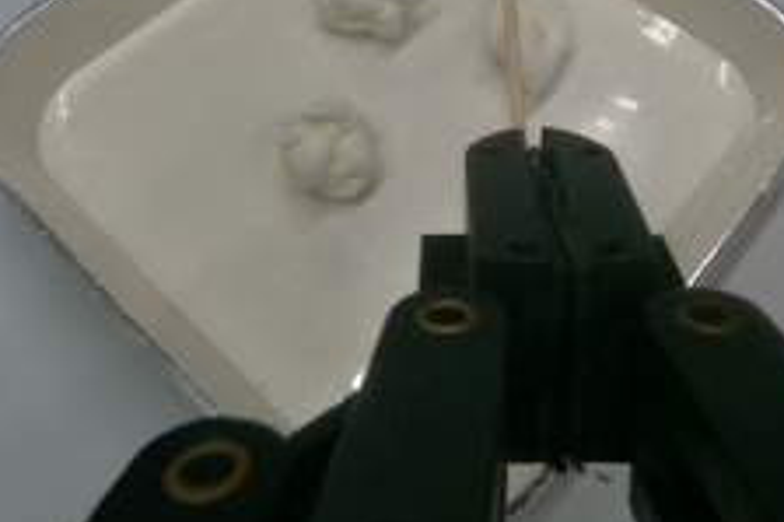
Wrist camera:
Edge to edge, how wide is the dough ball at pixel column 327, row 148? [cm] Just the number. 1.9
